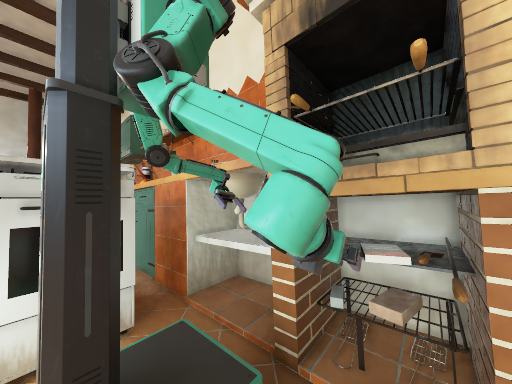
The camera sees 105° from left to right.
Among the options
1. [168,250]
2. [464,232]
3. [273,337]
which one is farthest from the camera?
[168,250]

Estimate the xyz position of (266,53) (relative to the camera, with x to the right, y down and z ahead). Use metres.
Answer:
(0.048, -0.630, 0.900)

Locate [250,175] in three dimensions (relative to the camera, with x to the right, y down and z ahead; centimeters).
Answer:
(-3.5, -10.5, 125.5)

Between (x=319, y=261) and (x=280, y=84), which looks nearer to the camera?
(x=319, y=261)

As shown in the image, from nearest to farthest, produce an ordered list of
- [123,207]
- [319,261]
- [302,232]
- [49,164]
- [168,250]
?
[302,232] → [319,261] → [49,164] → [123,207] → [168,250]

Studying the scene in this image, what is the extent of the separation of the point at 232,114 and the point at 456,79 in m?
0.769

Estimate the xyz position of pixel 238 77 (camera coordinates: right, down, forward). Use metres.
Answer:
(-0.160, -1.045, 1.806)

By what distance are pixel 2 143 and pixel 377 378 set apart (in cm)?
582.1

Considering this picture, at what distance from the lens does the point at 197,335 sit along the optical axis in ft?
2.112

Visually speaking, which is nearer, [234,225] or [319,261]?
[319,261]

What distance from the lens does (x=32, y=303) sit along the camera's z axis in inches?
30.74

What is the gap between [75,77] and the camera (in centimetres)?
34.2

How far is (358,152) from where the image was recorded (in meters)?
0.659

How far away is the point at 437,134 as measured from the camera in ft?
1.806

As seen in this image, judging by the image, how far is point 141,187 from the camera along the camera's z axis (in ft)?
6.582

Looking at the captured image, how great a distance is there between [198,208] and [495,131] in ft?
4.778

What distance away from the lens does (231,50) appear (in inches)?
73.91

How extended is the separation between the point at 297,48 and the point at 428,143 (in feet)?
2.136

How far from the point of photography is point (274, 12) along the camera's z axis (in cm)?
87.0

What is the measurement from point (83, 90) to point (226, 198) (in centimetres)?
60.7

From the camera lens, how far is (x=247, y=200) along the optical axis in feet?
5.586

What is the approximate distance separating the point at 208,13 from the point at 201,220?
1302mm

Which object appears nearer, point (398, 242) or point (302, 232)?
point (302, 232)
